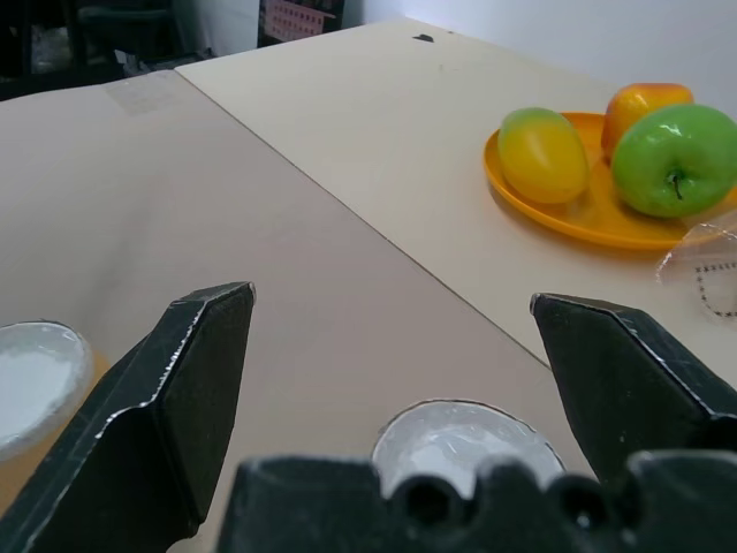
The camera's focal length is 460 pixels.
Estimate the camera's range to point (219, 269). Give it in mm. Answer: 307 mm
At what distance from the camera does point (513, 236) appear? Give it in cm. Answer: 33.2 cm
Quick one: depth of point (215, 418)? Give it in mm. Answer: 74 mm
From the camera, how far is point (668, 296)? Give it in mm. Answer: 286 mm
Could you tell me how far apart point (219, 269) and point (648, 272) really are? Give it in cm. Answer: 28.8 cm
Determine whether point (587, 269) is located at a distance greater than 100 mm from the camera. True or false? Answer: true
